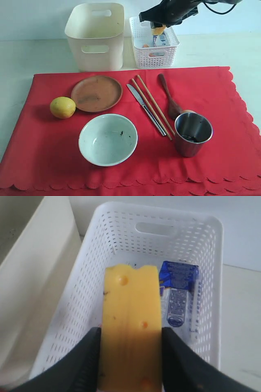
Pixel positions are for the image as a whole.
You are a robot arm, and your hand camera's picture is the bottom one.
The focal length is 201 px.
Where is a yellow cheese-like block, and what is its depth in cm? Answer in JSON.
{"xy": [130, 319], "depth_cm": 10.3}
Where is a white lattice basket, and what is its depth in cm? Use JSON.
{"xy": [122, 220], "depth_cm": 25.8}
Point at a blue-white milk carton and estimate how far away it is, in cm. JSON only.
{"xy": [179, 294], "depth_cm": 22.5}
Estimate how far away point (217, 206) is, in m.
0.216
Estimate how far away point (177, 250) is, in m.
0.281
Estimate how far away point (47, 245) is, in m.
0.198
